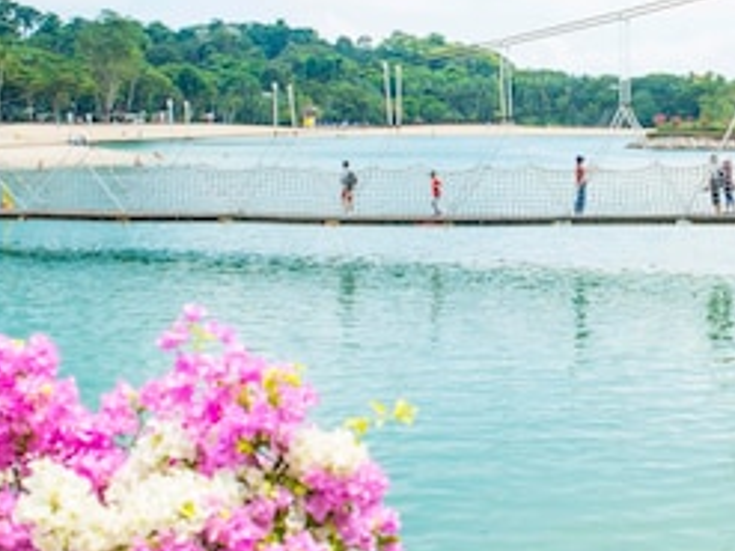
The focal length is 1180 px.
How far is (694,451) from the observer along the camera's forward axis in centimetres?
716

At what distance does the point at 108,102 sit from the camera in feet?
235

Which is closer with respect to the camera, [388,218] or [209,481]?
[209,481]

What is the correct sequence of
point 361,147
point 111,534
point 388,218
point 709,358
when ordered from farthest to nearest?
1. point 361,147
2. point 388,218
3. point 709,358
4. point 111,534

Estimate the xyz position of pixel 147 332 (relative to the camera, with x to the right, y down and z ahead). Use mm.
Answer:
(-2032, 517, 11758)

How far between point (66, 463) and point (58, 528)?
0.22m

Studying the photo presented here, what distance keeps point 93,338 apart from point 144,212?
8.34 metres

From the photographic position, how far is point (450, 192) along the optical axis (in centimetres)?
3281

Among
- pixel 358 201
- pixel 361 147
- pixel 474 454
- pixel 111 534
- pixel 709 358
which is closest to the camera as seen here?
pixel 111 534

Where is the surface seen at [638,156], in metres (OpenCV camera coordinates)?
(14.70, -6.47, 62.67)

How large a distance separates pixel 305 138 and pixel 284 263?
63.7 metres

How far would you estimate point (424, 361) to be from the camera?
33.4 feet

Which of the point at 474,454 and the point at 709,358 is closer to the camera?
the point at 474,454

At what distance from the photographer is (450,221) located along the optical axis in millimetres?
17620

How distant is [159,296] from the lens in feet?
47.1

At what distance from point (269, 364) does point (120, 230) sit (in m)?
20.7

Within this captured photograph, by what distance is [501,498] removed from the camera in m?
6.46

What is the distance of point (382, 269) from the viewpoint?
16387mm

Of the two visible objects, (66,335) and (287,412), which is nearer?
(287,412)

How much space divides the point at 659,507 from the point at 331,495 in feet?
15.9

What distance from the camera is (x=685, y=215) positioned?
54.2 feet

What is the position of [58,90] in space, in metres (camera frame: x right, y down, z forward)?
(-16.45, -10.10, 67.21)

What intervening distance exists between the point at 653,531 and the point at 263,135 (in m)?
76.4
